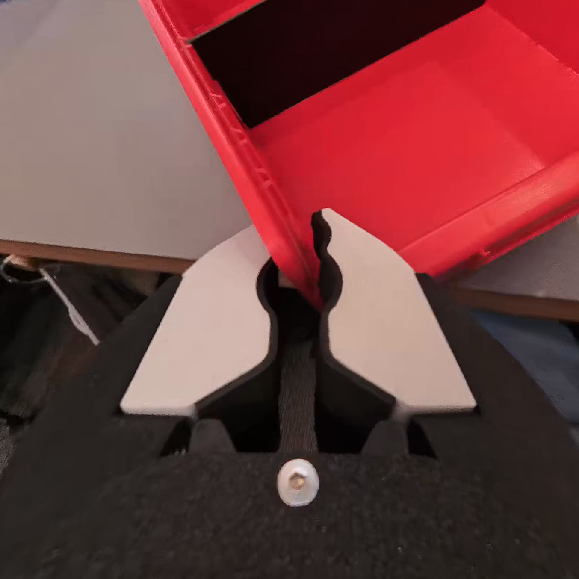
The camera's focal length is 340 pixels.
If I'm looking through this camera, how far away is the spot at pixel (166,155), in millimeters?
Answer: It's 280 millimeters away.
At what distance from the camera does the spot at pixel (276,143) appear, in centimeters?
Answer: Estimated at 21.3 centimeters.
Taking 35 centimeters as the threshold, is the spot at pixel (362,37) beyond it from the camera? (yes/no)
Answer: No
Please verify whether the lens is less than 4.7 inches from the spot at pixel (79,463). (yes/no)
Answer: Yes
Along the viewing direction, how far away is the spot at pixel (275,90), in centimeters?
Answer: Maybe 19.8 centimeters.
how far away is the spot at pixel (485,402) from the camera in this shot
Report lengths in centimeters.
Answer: Somewhere near 6.5 centimeters.
